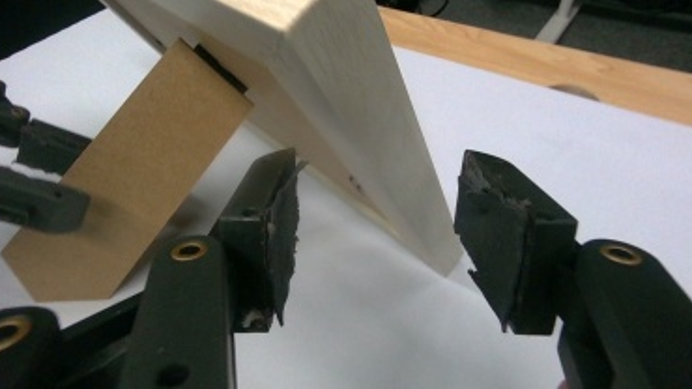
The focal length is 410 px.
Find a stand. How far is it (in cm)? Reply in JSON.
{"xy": [129, 174], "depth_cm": 19.5}
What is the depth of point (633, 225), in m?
0.241
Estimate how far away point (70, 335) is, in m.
0.056
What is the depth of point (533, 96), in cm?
32.9
